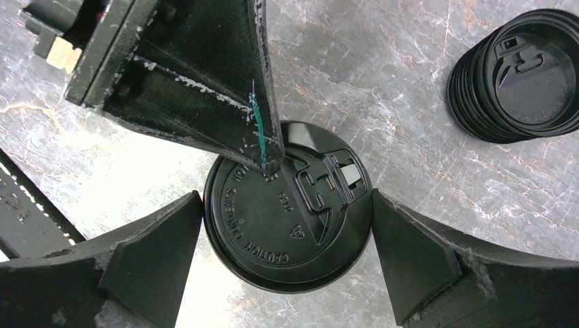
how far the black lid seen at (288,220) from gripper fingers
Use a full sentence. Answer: The straight-line distance between the gripper tips and the black lid seen at (288,220) is 13 mm.
